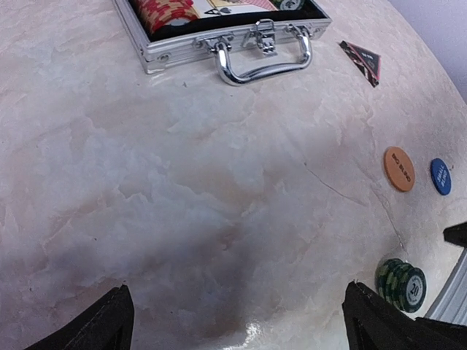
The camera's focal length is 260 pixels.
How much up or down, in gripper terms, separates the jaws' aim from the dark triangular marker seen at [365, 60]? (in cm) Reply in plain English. Roughly 9.7 centimeters up.
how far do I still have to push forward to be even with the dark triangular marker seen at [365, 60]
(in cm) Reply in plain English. 23.6 centimeters or so.
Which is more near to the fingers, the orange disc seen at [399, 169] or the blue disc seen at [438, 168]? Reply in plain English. The orange disc.
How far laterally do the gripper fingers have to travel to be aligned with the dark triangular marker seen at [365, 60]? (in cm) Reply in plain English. Roughly 16.0 centimeters to the right for the dark triangular marker seen at [365, 60].
